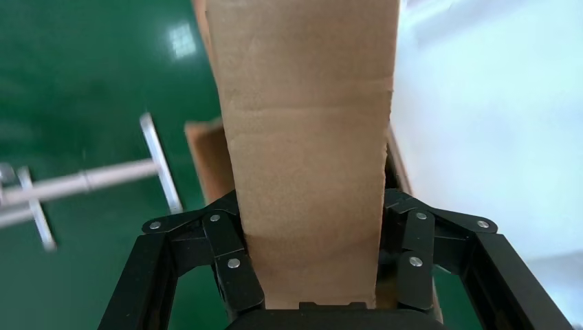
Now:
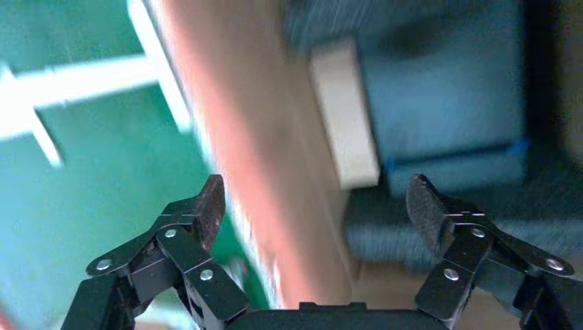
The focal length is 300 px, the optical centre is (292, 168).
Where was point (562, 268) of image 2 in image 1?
on the gripper
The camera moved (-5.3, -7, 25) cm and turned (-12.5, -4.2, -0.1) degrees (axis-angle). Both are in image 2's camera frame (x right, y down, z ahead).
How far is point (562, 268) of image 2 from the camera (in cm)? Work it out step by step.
In image 1: it moves with the camera, so can't triangulate
Estimated depth ≈ 9.1 cm
